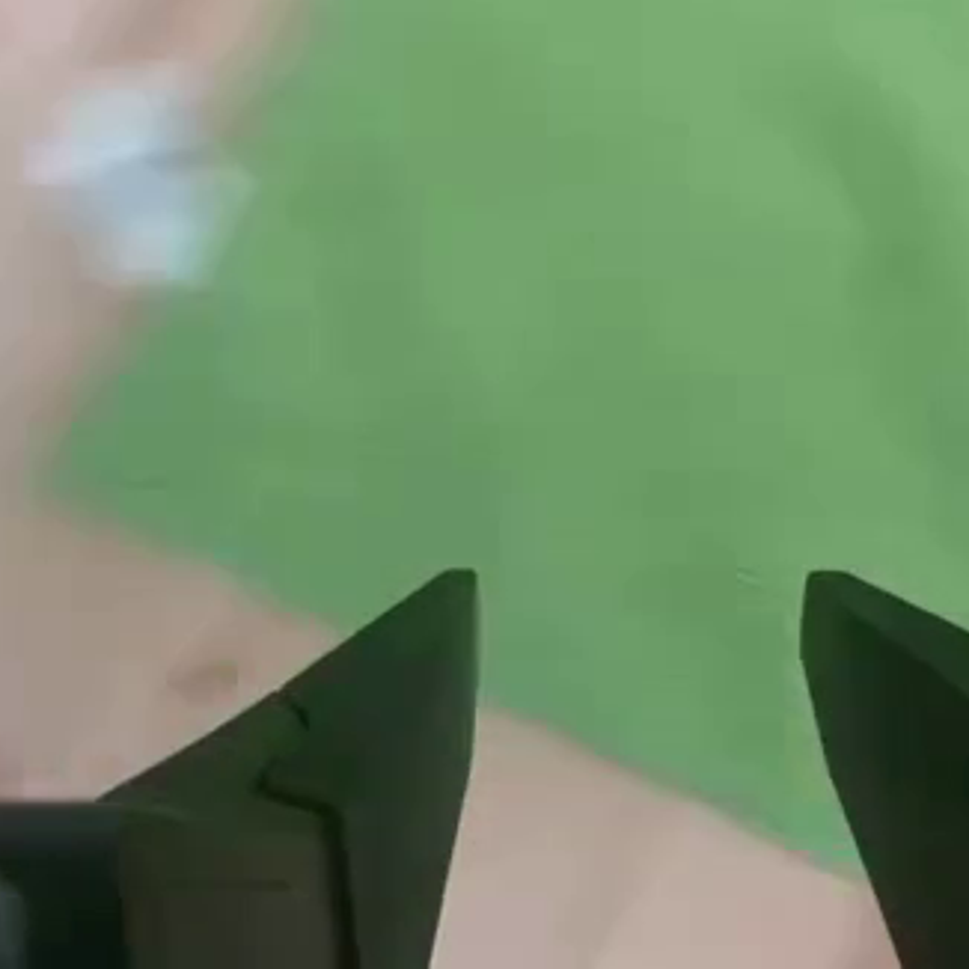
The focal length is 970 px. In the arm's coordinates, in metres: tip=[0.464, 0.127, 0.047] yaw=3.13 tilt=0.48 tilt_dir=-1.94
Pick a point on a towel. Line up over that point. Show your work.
Towel: pixel (845, 254)
Where the gripper would land: (555, 572)
Offset right in the image ~ 0.053 m
Offset up in the image ~ 0.058 m
Image right, in the arm's axes = (cos(yaw), sin(yaw)) = (cos(3.13), sin(3.13)) = (-1.000, 0.012)
Image up, in the arm's axes = (-sin(yaw), cos(yaw)) = (-0.012, -1.000)
Move = offset right * image right + offset up * image up = 0.053 * (-1.000, 0.012) + 0.058 * (-0.012, -1.000) = (-0.054, -0.057) m
Goal = tip + move = (0.464, 0.127) + (-0.054, -0.057) = (0.410, 0.070) m
Distance to move = sqrt((-0.054)**2 + (-0.057)**2) = 0.079 m
Lined up before the move (within 0.02 m)? 0.079 >= 0.02, so no
